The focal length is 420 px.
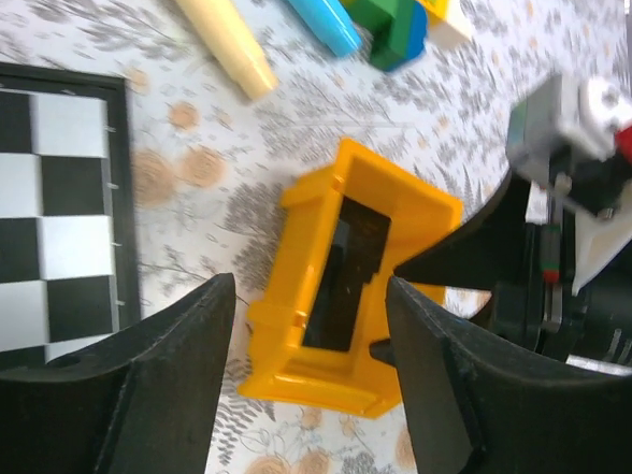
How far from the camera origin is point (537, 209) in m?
0.509

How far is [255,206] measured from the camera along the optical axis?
0.324 meters

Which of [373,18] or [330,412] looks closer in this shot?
[330,412]

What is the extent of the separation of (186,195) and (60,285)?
99 mm

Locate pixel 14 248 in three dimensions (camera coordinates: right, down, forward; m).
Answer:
(-0.165, 0.006, 0.227)

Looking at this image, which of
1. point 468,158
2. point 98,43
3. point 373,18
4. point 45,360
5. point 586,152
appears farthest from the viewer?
point 468,158

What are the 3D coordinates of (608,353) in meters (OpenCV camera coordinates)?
(0.134, 0.053, 0.191)

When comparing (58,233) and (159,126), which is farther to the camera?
(159,126)

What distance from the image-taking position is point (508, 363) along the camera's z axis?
0.073 m

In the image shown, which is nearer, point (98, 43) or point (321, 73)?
point (98, 43)

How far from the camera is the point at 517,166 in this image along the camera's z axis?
0.508ft

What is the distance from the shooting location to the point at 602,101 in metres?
0.145

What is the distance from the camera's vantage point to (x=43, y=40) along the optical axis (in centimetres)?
25.8

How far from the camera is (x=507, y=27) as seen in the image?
0.510 metres

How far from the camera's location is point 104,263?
0.250 metres

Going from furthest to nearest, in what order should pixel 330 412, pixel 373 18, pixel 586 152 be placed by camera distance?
pixel 373 18 > pixel 330 412 > pixel 586 152

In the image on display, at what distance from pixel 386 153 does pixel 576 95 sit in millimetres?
253

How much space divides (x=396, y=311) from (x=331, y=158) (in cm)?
25.2

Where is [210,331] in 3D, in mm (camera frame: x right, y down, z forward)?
(-28, 25, 113)

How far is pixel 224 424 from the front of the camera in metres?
0.300

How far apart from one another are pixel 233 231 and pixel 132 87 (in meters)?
0.120

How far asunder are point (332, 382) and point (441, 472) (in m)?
0.219

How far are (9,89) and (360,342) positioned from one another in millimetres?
299
